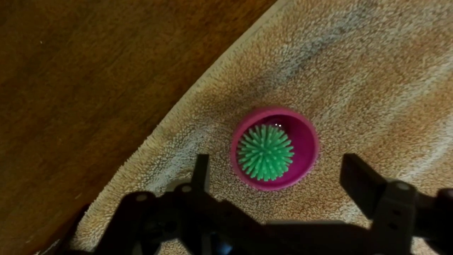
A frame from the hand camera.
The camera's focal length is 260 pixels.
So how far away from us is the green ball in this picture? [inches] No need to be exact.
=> The photo places the green ball at a depth of 7in.
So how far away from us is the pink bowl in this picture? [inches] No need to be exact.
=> The photo places the pink bowl at a depth of 7in.
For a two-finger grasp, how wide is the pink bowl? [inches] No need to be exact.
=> The real-world width of the pink bowl is close to 2in.
